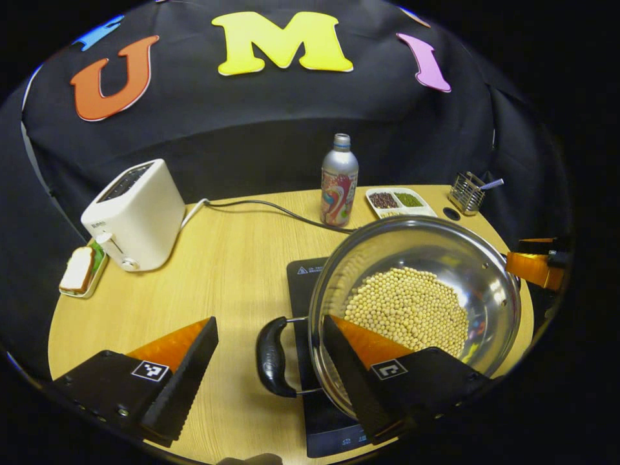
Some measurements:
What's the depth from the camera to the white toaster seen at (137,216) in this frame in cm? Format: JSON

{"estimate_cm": 24}

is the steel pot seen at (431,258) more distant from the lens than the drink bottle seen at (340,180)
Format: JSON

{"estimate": false}

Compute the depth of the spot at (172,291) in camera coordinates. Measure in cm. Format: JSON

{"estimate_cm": 28}

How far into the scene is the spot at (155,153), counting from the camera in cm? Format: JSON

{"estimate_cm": 40}

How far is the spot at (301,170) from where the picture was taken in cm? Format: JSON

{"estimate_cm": 56}

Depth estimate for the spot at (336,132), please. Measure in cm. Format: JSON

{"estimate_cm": 50}

